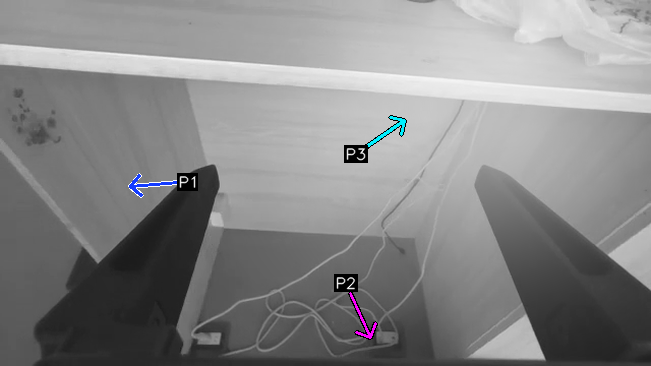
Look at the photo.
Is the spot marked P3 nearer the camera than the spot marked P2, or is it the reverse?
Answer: The spot marked P3.
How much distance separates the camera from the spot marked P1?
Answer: Roughly 657 mm.
